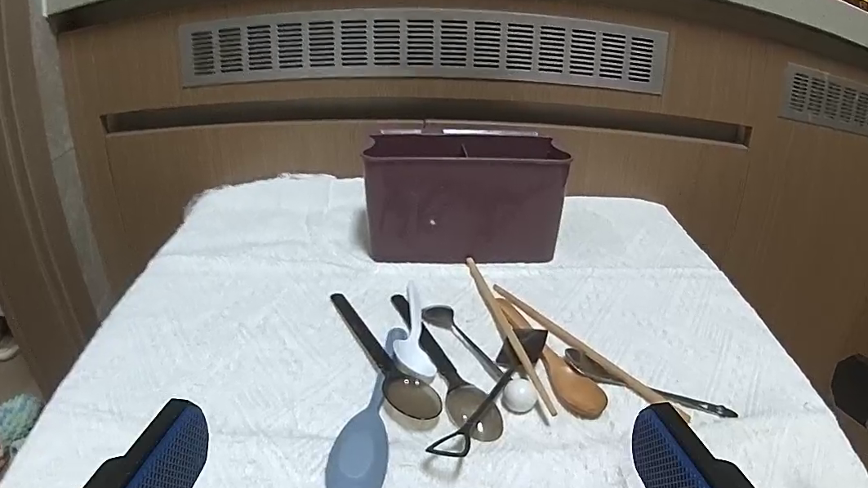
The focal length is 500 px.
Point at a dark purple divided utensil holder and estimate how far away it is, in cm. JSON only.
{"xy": [465, 208], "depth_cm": 44.5}
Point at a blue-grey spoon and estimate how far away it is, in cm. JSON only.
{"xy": [358, 457], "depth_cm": 26.3}
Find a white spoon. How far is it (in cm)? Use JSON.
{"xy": [416, 347], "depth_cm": 36.0}
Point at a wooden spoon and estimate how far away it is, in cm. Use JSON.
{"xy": [576, 388], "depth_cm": 32.0}
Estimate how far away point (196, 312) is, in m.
0.398
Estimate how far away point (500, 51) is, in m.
0.533
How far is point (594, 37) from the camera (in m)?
0.519
